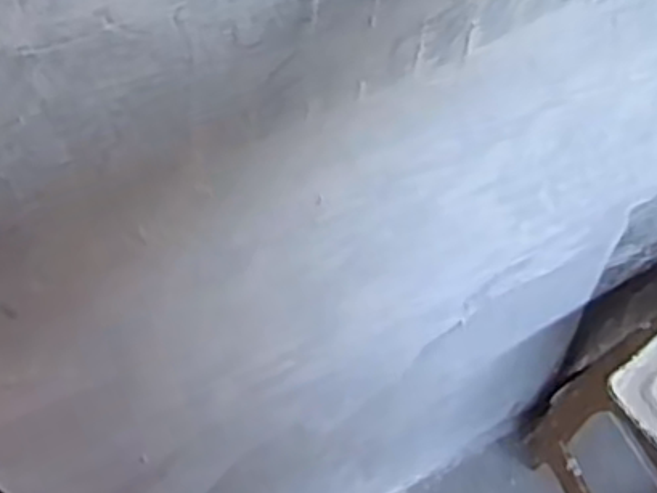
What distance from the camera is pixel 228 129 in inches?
21.65

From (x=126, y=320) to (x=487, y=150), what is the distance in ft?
0.979

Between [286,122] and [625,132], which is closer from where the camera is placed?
[286,122]

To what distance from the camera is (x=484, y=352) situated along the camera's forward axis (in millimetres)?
1151

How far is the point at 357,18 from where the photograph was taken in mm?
519

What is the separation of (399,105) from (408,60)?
4.4 cm

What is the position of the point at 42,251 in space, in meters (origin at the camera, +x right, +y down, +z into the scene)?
(-0.166, 0.002, 0.568)

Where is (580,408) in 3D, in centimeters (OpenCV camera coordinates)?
(37.5, 24.1, 138.9)

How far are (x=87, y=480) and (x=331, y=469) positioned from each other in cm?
48.1

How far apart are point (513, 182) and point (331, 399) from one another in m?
0.346

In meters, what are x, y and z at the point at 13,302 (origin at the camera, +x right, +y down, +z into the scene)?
(-0.193, 0.034, 0.601)

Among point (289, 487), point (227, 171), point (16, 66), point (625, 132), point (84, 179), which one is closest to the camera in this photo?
point (16, 66)

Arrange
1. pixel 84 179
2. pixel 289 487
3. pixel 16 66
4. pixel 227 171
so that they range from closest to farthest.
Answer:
pixel 16 66 → pixel 84 179 → pixel 227 171 → pixel 289 487

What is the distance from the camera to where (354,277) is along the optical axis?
81.7cm

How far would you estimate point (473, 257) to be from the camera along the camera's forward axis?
0.904 meters

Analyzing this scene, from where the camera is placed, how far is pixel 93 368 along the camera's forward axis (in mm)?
735

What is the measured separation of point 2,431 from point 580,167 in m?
0.528

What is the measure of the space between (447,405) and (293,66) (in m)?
0.789

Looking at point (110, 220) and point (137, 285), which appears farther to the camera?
point (137, 285)

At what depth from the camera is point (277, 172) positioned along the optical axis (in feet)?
2.006

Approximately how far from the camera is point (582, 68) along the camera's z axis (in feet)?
2.212

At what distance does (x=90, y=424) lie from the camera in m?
0.816

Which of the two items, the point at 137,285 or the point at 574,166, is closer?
the point at 137,285
